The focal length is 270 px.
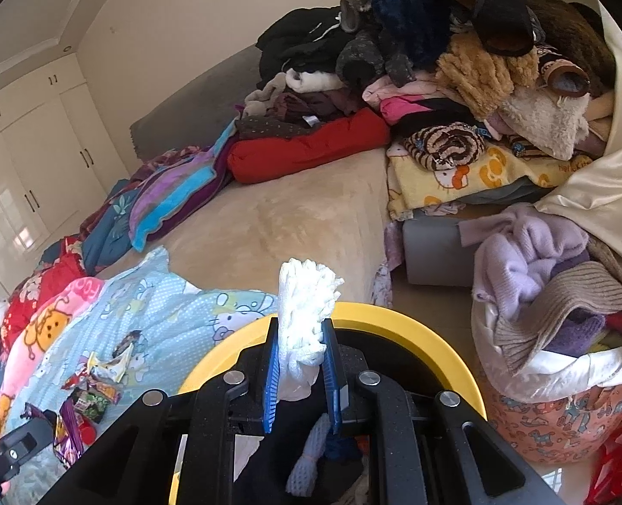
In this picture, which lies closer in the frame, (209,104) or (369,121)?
(369,121)

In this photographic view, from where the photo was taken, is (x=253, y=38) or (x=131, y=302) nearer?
(x=131, y=302)

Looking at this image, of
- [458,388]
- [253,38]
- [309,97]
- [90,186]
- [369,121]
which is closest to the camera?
[458,388]

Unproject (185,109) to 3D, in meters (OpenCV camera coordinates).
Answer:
(-0.844, -0.986, 1.471)

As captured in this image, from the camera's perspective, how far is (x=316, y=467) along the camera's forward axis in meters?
0.302

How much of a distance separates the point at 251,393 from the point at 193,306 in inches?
12.64

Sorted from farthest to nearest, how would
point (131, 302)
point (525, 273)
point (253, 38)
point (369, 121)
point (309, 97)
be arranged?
1. point (253, 38)
2. point (309, 97)
3. point (369, 121)
4. point (131, 302)
5. point (525, 273)

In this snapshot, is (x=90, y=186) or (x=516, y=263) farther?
(x=90, y=186)

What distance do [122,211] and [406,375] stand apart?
1.077 meters

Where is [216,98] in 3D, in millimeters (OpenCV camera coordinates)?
(-561, -943, 1346)

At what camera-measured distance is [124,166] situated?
2.425 metres

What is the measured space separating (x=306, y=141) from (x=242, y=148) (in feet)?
0.648

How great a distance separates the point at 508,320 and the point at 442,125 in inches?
19.21

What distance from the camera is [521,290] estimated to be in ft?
0.997

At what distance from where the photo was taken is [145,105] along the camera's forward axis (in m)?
1.784

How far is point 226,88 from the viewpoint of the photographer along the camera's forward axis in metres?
1.293

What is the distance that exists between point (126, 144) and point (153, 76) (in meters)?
0.981

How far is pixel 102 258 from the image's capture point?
756 millimetres

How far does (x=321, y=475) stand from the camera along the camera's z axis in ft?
0.980

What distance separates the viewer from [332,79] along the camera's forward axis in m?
0.713

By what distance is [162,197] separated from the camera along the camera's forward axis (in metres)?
0.729

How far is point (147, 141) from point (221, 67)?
96.8cm

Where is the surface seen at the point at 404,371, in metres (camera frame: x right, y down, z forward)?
(0.089, 0.112, 0.221)
